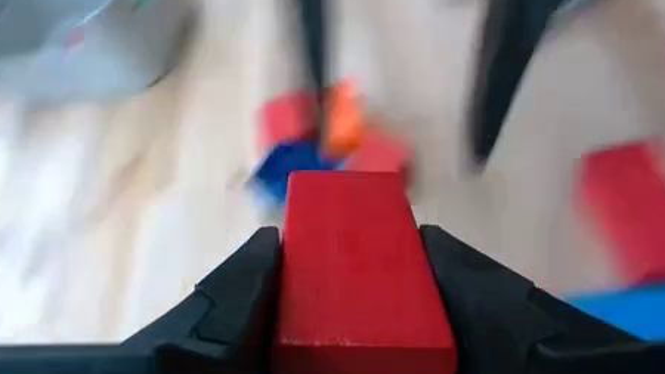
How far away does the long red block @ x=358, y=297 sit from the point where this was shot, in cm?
Approx. 8.0cm
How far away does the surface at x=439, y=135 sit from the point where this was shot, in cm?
Approx. 29.3cm
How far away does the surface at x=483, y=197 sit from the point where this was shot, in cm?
Approx. 26.5cm
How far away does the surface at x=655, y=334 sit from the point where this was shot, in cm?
Approx. 19.8cm
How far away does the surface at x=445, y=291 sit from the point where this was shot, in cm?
Approx. 8.5cm
